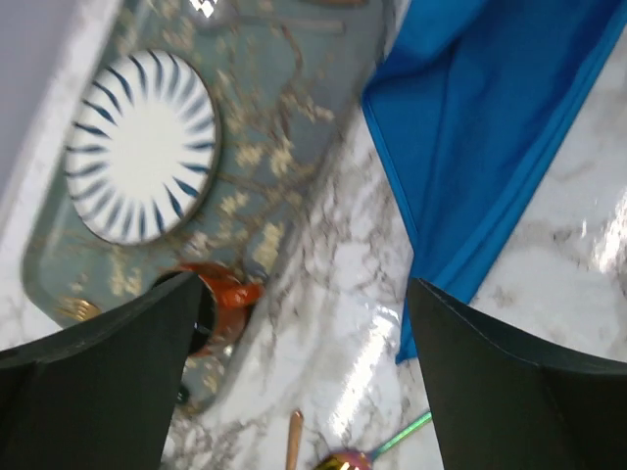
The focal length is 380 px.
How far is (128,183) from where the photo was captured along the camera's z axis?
40.0 cm

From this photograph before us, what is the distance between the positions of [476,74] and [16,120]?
538mm

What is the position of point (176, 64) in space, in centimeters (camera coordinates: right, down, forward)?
(-14.1, -17.7, 38.4)

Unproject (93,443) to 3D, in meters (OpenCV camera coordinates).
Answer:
(-0.048, 0.044, 0.081)

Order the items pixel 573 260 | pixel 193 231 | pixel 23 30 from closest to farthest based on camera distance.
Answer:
1. pixel 573 260
2. pixel 193 231
3. pixel 23 30

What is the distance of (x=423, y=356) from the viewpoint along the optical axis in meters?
0.127

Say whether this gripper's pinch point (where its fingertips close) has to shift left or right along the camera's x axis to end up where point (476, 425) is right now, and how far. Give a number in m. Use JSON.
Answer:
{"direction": "right", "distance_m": 0.042}

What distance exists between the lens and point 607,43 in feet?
0.880

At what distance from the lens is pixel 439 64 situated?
12.19 inches

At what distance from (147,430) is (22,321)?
1.580ft

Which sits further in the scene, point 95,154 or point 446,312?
point 95,154

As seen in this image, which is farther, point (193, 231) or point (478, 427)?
point (193, 231)

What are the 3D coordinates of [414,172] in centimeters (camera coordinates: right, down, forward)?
(8.0, -5.4, 31.2)

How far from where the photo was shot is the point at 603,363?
0.072 m

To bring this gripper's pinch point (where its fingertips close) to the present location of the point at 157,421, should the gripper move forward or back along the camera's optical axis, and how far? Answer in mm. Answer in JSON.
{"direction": "back", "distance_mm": 37}

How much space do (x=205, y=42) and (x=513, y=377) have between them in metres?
0.419

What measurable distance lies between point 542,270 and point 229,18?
0.363 m

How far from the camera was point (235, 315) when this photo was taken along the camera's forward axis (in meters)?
0.314

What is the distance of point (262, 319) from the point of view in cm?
35.3

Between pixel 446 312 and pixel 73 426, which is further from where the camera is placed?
pixel 446 312

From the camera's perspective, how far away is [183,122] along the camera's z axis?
0.378 meters

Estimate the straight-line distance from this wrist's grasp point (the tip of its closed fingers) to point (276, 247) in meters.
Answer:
0.201

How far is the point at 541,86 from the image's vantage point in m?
0.281

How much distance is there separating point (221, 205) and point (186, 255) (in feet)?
0.204

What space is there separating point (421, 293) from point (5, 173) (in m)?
0.579

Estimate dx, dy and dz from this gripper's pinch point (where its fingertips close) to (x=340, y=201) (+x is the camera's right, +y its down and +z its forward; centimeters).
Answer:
(2.7, -5.2, 18.4)

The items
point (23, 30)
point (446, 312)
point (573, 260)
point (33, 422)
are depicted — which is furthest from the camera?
point (23, 30)
